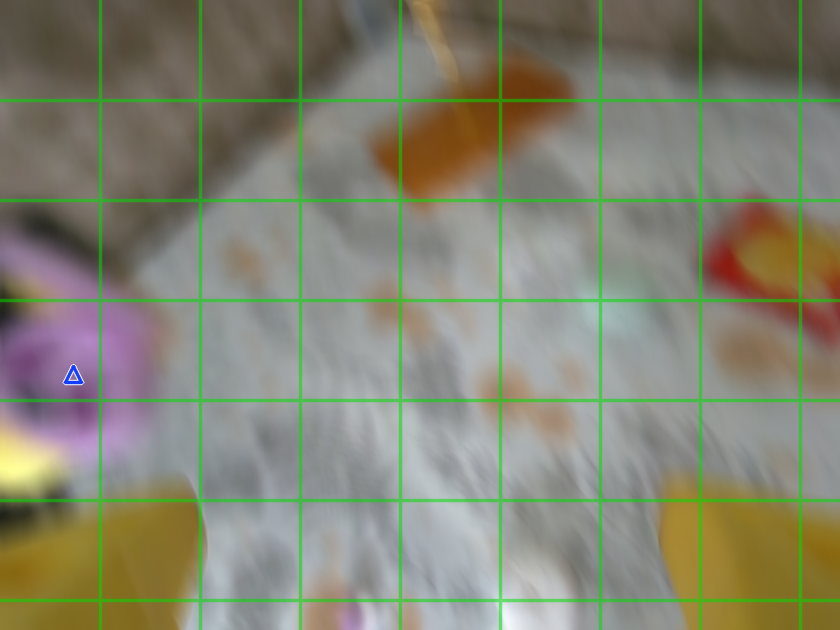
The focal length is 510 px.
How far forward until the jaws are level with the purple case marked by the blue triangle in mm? 68
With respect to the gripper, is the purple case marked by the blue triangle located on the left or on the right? left
